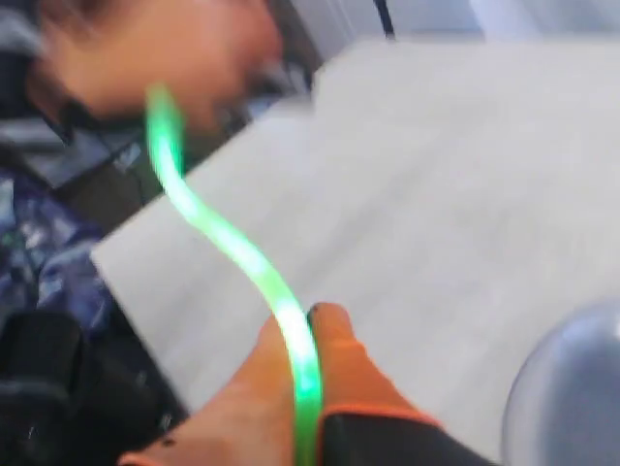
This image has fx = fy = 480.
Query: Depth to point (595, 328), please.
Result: It's about 34.3 cm away.
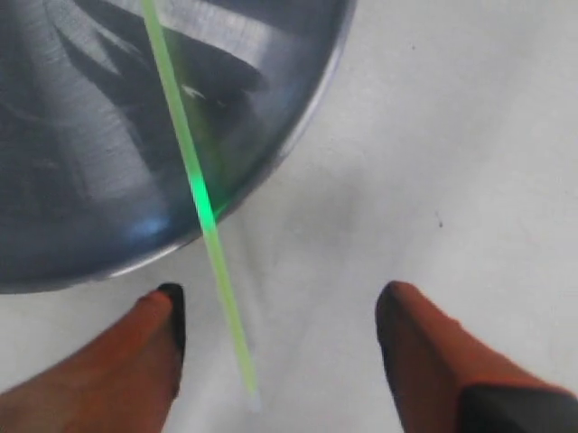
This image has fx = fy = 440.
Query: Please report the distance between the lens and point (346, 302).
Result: 18.2 cm from the camera.
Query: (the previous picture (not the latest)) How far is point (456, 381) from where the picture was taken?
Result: Depth: 37.7 cm.
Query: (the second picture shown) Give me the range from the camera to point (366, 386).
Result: Looks like 18.9 cm.
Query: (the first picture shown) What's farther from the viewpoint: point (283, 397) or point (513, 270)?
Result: Point (513, 270) is further away.
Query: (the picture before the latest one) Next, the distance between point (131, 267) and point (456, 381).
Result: Looks like 55.8 cm.
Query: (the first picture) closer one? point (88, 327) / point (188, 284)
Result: Pretty sure it's point (188, 284).
